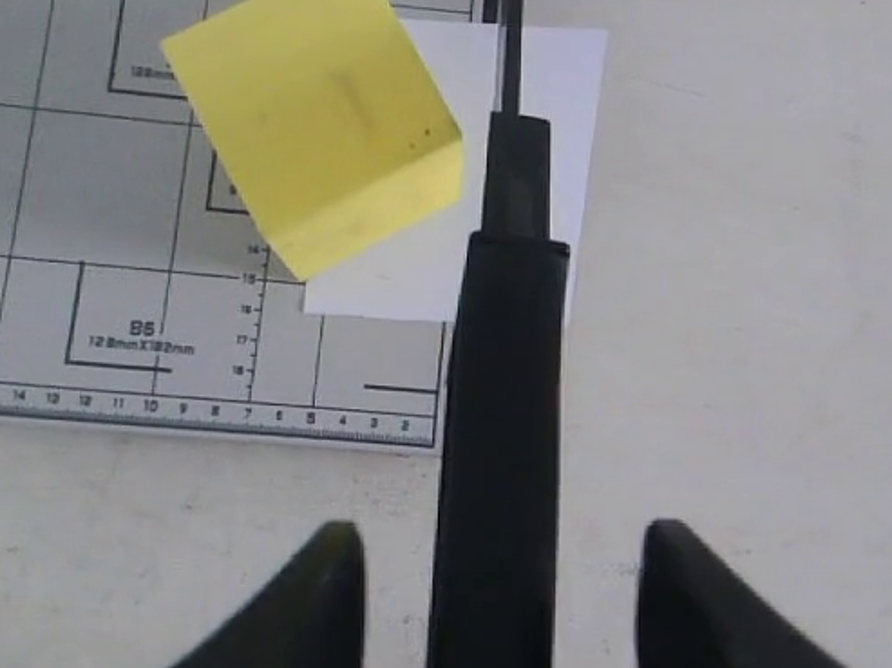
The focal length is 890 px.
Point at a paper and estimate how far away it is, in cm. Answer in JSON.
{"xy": [406, 279], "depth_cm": 29.7}
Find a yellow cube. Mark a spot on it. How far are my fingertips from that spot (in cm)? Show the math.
Where the fingertips would meet: at (505, 582), depth ~ 12.0 cm
Yellow cube: at (333, 131), depth ~ 24.0 cm
Ahead = object depth - fingertip depth = 24.0 - 12.0 = 12.0 cm
Right of the fingertips ~ -4.7 cm
Down from the fingertips ~ -8.9 cm
Straight-line distance = sqrt(ahead**2 + right**2 + down**2) = sqrt(12.0**2 + (-4.7)**2 + (-8.9)**2) = 15.7 cm
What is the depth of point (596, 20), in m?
0.356
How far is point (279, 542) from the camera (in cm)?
31.8
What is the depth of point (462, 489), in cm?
14.0
